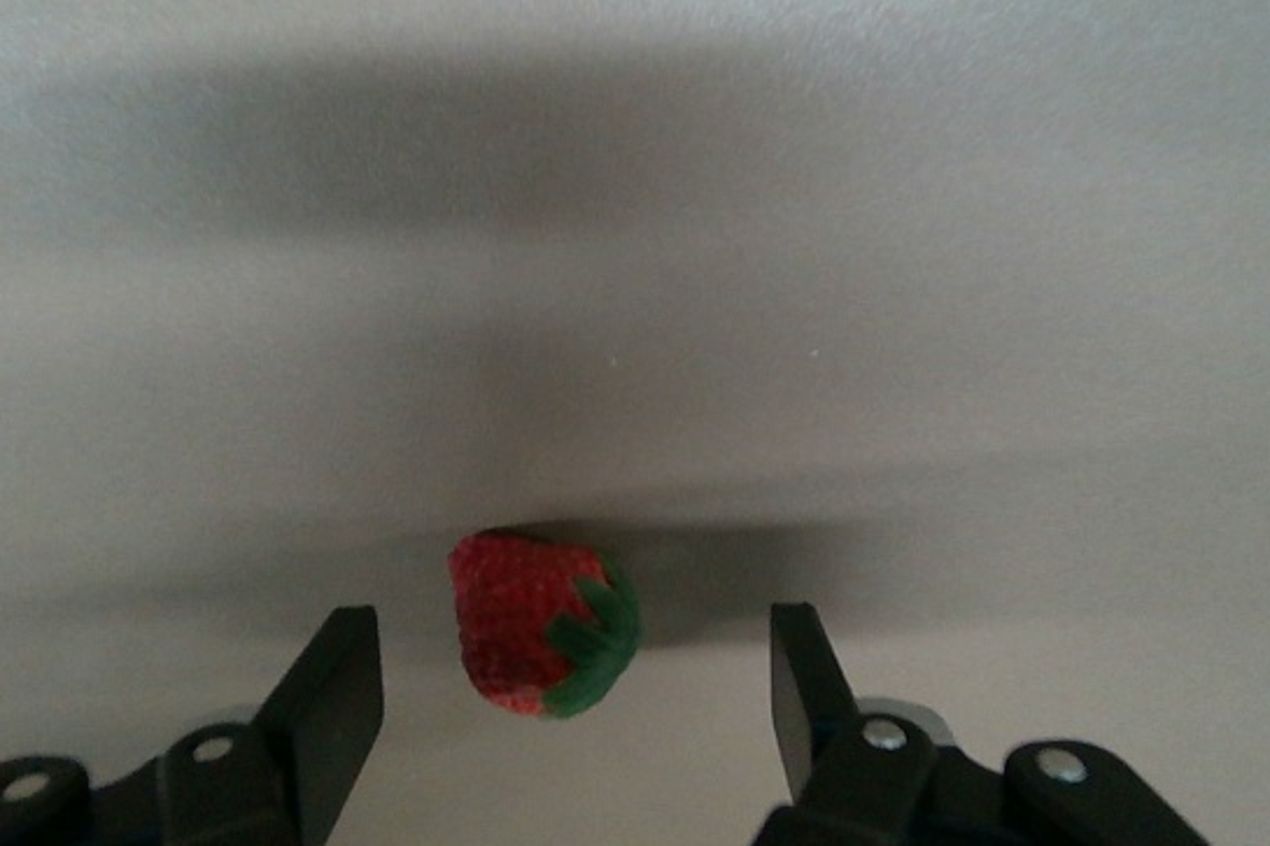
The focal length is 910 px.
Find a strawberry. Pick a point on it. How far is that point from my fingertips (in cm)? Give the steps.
Where the fingertips would meet: at (575, 644), depth ≈ 16.4 cm
Strawberry: at (548, 614), depth ≈ 16.4 cm
Ahead = object depth − fingertip depth = 16.4 − 16.4 = 0.0 cm
Right of the fingertips ≈ -0.5 cm
Down from the fingertips ≈ -0.5 cm
Straight-line distance = √(ahead² + right² + down²) = √(0.0² + (-0.5)² + (-0.5)²) = 0.7 cm
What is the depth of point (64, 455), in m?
0.169
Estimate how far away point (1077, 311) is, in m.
0.157
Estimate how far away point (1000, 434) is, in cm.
16.5
